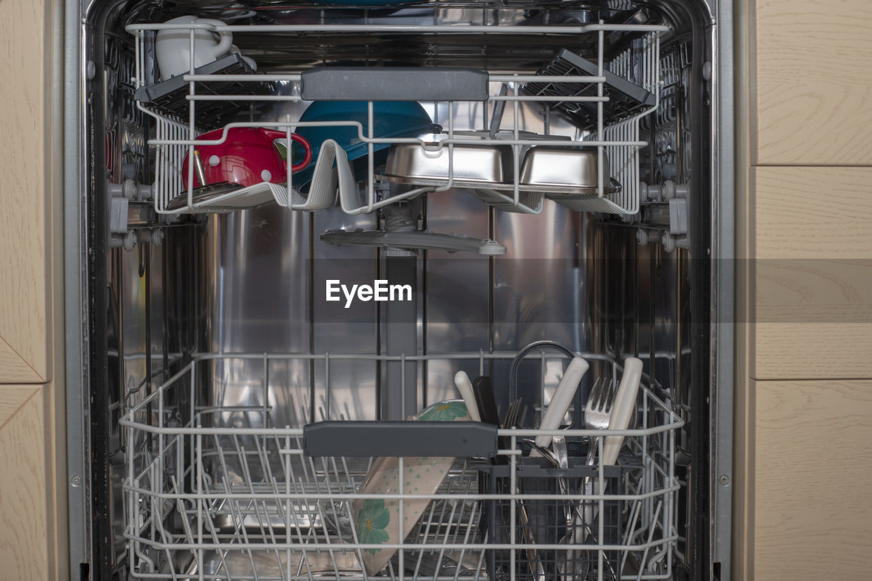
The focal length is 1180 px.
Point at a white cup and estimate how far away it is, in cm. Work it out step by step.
Location: (181, 46)
Edge pixels: (157, 56), (230, 33)
Size in the image = √((230 - 157)² + (56 - 33)²) = 77 px
Real size ≈ 7.4 cm
Depth = focal length · real size / size in the image = 1180 · 7.4 / 77 = 113.4 cm
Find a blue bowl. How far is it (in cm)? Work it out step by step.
Location: (349, 136)
Edge pixels: (307, 139), (427, 115)
Size in the image = √((427 - 307)² + (139 - 115)²) = 122 px
Real size ≈ 12.7 cm
Depth = focal length · real size / size in the image = 1180 · 12.7 / 122 = 122.8 cm
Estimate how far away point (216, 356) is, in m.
1.39
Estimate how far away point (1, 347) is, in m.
1.04
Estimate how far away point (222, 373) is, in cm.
142.2
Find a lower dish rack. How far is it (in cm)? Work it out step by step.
Location: (369, 531)
Edge pixels: (129, 475), (674, 509)
Size in the image = √((674 - 129)² + (509 - 475)²) = 546 px
Real size ≈ 55.0 cm
Depth = focal length · real size / size in the image = 1180 · 55.0 / 546 = 118.9 cm
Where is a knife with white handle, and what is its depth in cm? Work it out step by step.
Location: (623, 409)
Edge pixels: (607, 465), (635, 357)
Size in the image = √((635 - 607)² + (465 - 357)²) = 112 px
Real size ≈ 10.3 cm
Depth = focal length · real size / size in the image = 1180 · 10.3 / 112 = 108.5 cm
